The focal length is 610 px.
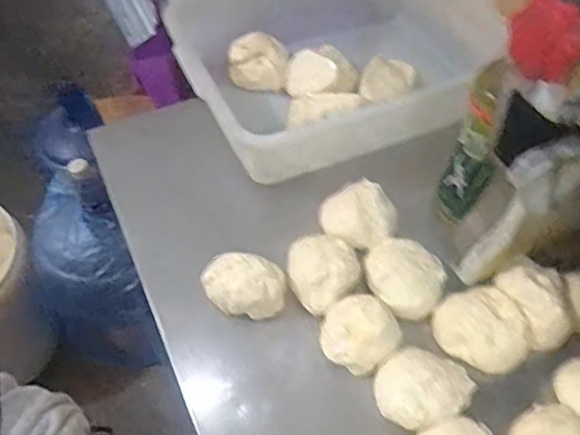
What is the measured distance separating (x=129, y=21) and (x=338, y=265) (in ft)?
4.979

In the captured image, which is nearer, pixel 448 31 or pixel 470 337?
pixel 470 337

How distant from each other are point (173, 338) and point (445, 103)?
37.5 centimetres

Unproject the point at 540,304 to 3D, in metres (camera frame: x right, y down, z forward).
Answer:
(0.220, 0.076, 0.537)

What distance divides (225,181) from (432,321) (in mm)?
286

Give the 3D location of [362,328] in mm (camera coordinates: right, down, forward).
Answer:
(62, 94, 516)

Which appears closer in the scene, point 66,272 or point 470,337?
point 470,337

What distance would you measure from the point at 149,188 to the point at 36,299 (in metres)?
0.529

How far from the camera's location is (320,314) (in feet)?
1.820

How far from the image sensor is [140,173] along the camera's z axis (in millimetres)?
704

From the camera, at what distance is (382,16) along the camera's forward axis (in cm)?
82.0

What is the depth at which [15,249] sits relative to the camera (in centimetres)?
116.1

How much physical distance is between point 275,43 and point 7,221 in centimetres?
72.7

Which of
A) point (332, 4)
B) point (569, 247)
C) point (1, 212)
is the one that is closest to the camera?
point (569, 247)

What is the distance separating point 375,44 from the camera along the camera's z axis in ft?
2.769

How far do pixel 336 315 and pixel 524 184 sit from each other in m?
0.193

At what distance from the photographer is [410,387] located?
1.608 feet

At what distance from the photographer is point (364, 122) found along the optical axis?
2.004ft

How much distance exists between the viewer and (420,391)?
48.7cm

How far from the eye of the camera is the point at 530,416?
0.501 metres

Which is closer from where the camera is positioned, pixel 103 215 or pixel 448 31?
pixel 448 31

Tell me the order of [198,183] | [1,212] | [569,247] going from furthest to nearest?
[1,212], [198,183], [569,247]

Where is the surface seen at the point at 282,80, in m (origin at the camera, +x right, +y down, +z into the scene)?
(-0.009, -0.167, 0.739)
